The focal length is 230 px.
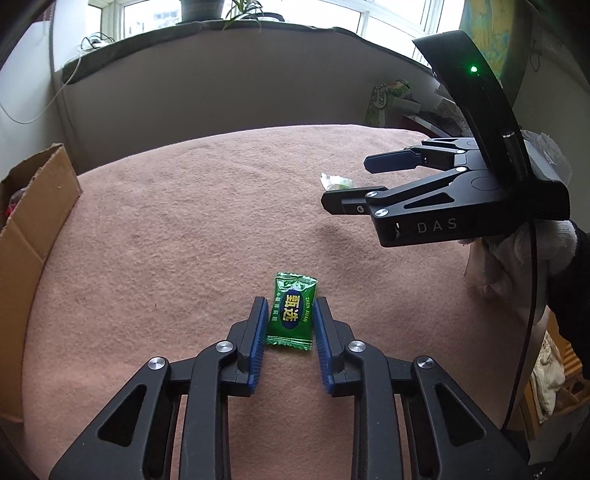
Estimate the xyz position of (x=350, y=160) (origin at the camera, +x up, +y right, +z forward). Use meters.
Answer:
(0.097, 0.068, 0.240)

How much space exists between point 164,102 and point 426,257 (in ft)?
2.278

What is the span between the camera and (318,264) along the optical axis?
0.148m

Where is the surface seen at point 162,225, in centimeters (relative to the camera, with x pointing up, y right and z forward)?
(1.5, -9.7, 15.2)

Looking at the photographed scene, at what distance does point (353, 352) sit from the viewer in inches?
2.92

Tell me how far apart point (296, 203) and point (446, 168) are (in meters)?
0.129

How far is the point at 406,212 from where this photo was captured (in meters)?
0.094

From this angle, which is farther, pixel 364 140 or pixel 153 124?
pixel 153 124

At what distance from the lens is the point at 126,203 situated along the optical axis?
161 millimetres

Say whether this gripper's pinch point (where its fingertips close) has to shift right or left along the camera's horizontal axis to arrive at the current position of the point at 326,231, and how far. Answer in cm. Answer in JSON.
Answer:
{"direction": "right", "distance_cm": 2.7}

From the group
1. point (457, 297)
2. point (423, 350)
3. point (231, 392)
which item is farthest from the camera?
point (457, 297)

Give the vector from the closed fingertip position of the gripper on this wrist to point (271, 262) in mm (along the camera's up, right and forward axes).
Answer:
(24, -12, 15)

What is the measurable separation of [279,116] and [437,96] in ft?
2.927

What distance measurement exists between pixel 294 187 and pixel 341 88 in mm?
722

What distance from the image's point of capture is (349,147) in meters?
0.262

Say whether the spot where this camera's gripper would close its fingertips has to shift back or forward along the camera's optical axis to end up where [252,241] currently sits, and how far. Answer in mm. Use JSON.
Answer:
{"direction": "forward", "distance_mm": 23}

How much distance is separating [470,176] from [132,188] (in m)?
0.261

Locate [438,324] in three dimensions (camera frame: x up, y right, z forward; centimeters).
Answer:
(-5.4, 10.1, 12.5)

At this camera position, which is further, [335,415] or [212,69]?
[212,69]

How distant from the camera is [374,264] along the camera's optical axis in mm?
153

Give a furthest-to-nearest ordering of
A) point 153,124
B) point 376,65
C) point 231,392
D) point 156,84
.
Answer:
point 376,65
point 153,124
point 156,84
point 231,392

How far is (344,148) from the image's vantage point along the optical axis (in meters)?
0.258

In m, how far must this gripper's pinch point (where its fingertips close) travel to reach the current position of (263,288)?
0.018

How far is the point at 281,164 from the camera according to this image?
8.49 inches

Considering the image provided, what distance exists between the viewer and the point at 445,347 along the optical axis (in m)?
0.114

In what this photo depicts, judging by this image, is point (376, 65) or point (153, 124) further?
point (376, 65)

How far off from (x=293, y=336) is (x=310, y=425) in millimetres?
50
